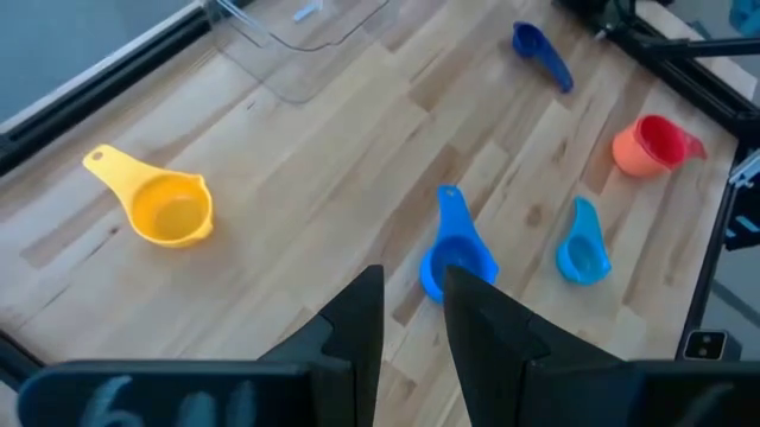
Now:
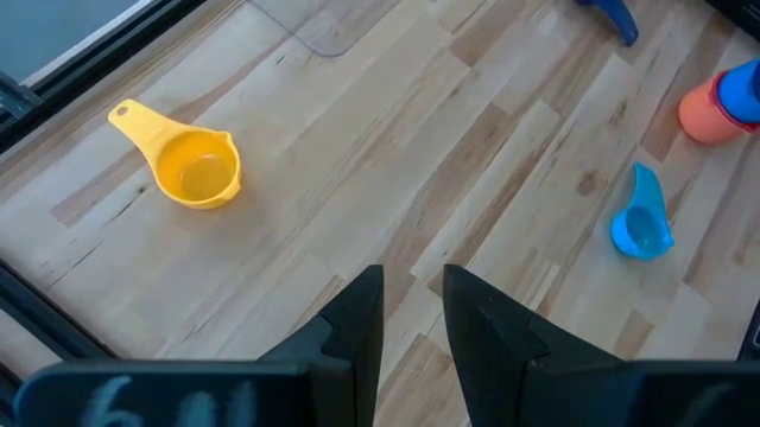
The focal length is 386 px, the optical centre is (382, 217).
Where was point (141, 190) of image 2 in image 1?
[114, 231]
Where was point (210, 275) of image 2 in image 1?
[182, 312]
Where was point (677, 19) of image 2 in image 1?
[606, 70]
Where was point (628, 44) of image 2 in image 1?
[565, 91]
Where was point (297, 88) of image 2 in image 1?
[266, 132]
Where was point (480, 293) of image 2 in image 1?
on the gripper
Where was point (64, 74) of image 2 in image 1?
[39, 121]
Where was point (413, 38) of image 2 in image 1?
[374, 86]
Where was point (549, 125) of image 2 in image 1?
[499, 163]
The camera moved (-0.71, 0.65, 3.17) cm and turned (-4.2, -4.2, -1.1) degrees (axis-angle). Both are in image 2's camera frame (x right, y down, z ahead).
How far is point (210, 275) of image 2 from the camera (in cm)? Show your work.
Match in image 1: (182, 312)
Lens distortion: small
With the camera's turn undone = (182, 312) rotated by (4.2, 4.2, 1.1) degrees = (218, 276)
Disparity in x = 218 - 210 = 8 px, too small to triangulate
Depth by eye ~ 35.6 cm
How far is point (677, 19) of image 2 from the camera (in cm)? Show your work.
Match in image 1: (606, 70)
Lens distortion: small
With the camera's turn undone = (606, 70) rotated by (4.2, 4.2, 1.1) degrees = (657, 33)
Disparity in x = 657 - 677 = -20 px
Pixels from centre = 657 - 382 = 275 px
Depth = (focal length * move right - pixels from centre * move ahead) / disparity = (386 * (-0.71) - 275 * 3.17) / (-20) = (-274.06 - 871.75) / (-20) = -1145.81 / (-20) = 57.3 cm
